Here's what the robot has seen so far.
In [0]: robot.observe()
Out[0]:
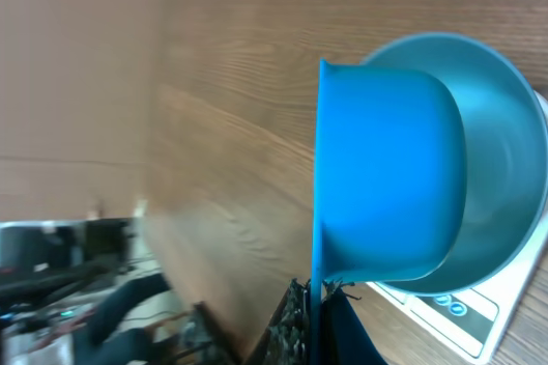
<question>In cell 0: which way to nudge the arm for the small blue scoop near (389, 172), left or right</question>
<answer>right</answer>
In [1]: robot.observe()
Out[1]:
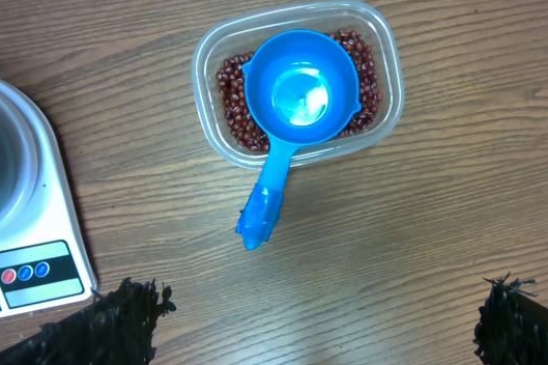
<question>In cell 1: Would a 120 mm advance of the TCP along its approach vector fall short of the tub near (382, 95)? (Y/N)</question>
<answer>Y</answer>
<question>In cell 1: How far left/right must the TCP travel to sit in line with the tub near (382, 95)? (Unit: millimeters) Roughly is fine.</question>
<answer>46 mm right</answer>
